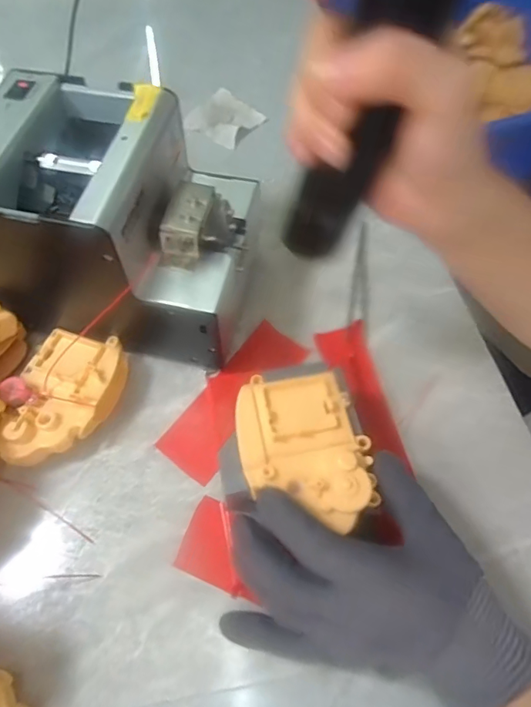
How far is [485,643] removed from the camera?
24.8cm

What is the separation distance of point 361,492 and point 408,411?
0.11m

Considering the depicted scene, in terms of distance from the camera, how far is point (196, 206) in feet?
1.05

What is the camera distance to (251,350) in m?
0.38

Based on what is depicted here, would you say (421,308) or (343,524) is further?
(421,308)

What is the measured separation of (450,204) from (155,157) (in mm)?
195

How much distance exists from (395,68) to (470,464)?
267mm

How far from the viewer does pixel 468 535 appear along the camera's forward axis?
0.32 m

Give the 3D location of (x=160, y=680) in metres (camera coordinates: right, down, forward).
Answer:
(-0.060, 0.185, 0.278)

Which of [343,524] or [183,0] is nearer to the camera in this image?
[343,524]

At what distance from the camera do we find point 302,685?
278 millimetres

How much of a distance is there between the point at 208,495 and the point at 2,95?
297 mm

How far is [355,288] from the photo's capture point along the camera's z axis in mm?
415

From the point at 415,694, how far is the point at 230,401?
20.2cm

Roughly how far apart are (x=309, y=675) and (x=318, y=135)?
0.28 metres

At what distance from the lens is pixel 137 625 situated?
29.2 cm

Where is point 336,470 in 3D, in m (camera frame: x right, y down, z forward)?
(0.039, 0.065, 0.273)

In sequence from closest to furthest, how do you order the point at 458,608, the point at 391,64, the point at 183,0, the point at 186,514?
1. the point at 391,64
2. the point at 458,608
3. the point at 186,514
4. the point at 183,0

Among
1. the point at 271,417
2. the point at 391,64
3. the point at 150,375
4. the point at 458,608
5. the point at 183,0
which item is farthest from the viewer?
the point at 183,0

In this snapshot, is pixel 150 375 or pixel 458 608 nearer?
pixel 458 608

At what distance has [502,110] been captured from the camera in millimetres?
798

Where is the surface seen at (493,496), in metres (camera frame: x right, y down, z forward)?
(0.151, 0.095, 0.336)

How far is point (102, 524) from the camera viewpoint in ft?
1.05
